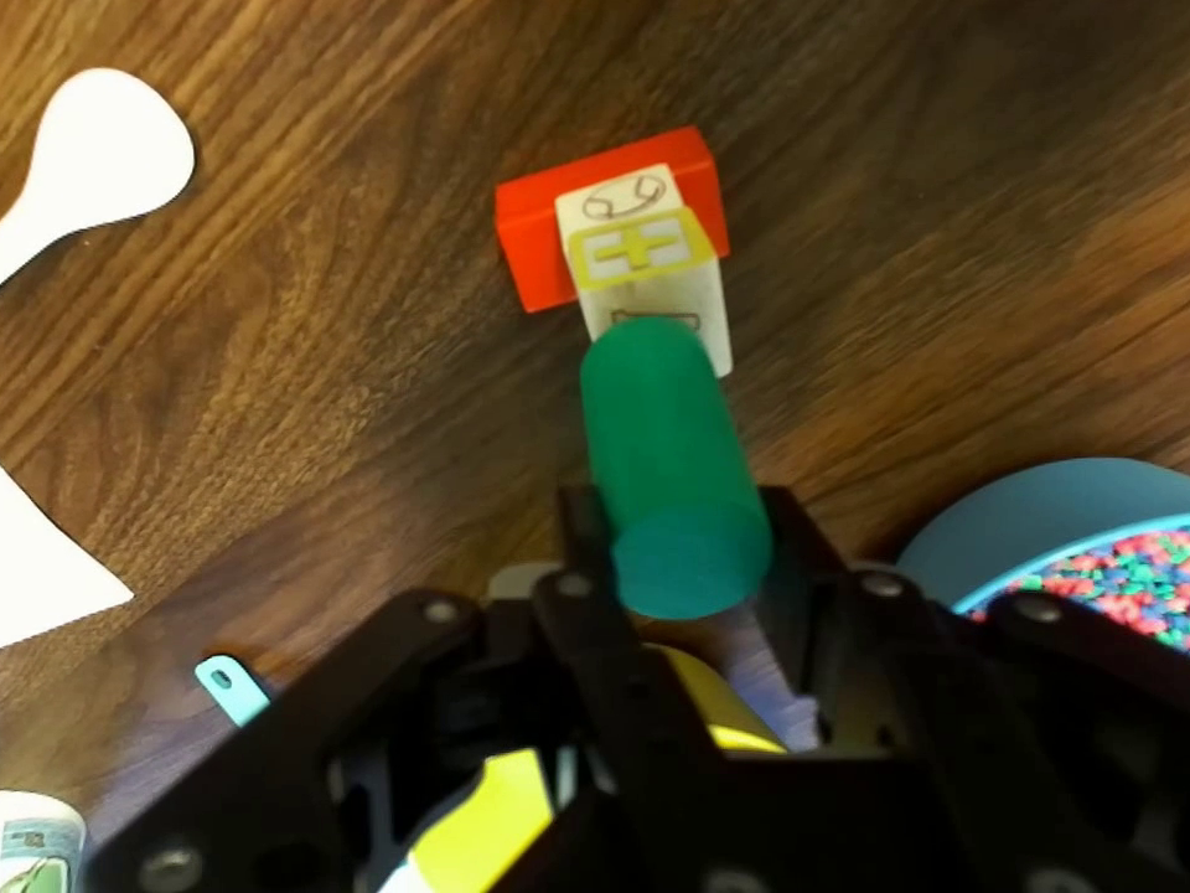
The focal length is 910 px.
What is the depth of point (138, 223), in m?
0.273
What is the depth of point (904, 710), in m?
0.094
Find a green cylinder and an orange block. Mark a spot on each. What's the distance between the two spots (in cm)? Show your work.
Green cylinder: pixel (673, 479), depth ≈ 15.3 cm
Orange block: pixel (524, 196), depth ≈ 25.4 cm
Gap across the image ≈ 7.9 cm
Depth gap = 25.4 - 15.3 = 10.1 cm
Distance = √(gap across the image² + depth gap²) = √(7.9² + 10.1²) = 12.8 cm
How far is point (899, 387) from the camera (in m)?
0.318
